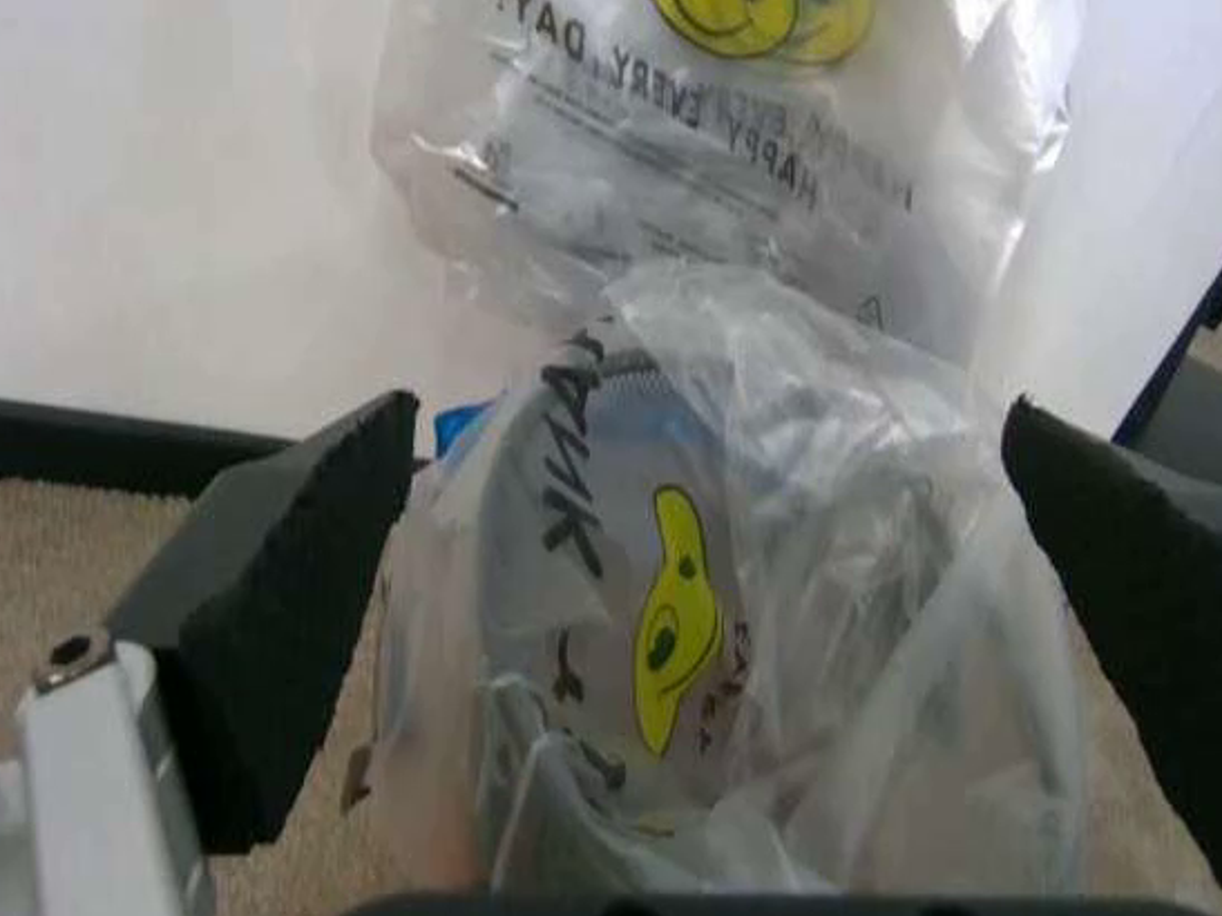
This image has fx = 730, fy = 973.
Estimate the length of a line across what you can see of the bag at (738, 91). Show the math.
Physical span: about 35.7 cm
Edges: (385, 60), (1064, 121)
Span in the image = sqrt((1064 - 385)^2 + (121 - 60)^2) = 682 px
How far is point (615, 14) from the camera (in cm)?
38.2
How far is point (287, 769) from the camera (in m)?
0.086
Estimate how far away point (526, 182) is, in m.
0.402
